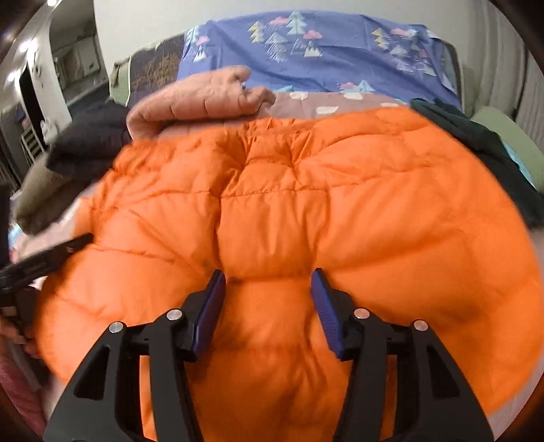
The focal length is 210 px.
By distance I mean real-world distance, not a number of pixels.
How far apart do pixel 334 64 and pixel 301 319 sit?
99.8cm

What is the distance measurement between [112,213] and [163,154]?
7.5 cm

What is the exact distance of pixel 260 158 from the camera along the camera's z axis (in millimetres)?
161

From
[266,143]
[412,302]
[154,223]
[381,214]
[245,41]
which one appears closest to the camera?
[412,302]

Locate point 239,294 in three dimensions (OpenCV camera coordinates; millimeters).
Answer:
(-15, 38, 105)

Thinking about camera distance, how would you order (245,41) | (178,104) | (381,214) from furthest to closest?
(245,41) → (178,104) → (381,214)

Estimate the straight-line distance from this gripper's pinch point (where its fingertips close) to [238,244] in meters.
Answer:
0.033

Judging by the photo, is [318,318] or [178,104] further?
[178,104]

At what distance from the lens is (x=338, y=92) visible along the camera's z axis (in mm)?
636

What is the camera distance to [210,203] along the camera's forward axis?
130 millimetres

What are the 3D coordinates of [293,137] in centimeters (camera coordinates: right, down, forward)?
(2.1, -7.3, 16.9)

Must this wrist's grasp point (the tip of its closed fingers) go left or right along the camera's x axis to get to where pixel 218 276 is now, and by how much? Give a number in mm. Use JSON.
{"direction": "left", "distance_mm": 26}

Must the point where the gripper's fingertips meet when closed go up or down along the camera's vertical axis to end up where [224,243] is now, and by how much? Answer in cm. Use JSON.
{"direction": "up", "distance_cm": 2.4}

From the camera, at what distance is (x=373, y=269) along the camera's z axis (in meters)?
0.096

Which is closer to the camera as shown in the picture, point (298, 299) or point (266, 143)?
point (298, 299)

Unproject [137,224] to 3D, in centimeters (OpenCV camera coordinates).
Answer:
(-9.3, 0.2, 12.9)

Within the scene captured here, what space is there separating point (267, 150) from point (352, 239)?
10.2 cm

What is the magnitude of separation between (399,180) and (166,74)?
1285 mm

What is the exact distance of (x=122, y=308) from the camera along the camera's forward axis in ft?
0.296

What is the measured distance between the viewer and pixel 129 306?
0.091 m

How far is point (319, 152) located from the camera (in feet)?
0.499

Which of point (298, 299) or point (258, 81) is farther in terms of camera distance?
point (258, 81)

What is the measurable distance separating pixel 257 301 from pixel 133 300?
0.070m

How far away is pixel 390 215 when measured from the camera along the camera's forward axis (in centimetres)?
10.1

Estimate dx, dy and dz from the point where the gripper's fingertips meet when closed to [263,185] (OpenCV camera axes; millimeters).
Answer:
(-5, -61, 8)

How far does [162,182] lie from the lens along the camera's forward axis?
0.151 metres

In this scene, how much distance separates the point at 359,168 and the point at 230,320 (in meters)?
0.120
